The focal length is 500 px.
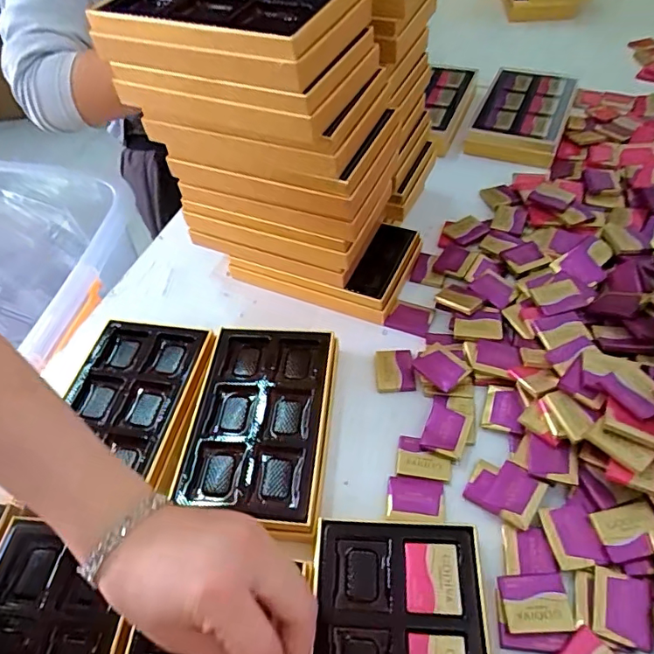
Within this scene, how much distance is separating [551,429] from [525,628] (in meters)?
0.130

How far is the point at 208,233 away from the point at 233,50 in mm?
204

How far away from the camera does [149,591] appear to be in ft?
0.793

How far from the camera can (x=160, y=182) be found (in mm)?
901

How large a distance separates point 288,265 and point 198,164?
0.118 metres

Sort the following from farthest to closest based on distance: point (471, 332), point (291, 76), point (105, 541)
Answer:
point (471, 332) > point (291, 76) > point (105, 541)

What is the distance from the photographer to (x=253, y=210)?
16.85 inches

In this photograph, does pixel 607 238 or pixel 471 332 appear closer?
pixel 471 332

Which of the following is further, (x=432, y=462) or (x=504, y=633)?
(x=432, y=462)

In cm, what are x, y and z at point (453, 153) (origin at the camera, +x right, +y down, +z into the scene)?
(15.9, -21.9, 63.4)

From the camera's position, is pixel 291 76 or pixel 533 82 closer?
pixel 291 76

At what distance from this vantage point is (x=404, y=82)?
43.9 centimetres

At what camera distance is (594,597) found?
308 millimetres

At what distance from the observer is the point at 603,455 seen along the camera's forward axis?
13.89 inches

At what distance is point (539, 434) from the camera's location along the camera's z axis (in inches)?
14.52

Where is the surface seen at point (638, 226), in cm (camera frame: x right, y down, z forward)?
(30.5, -9.9, 49.2)

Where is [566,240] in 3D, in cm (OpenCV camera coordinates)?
(23.9, -8.7, 50.3)

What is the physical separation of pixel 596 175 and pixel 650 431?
1.132ft

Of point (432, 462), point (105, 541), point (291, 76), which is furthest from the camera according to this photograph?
point (432, 462)

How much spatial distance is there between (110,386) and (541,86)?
2.071 feet

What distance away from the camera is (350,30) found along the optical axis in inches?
13.51

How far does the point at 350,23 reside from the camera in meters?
0.342

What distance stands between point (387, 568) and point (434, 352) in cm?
18.0
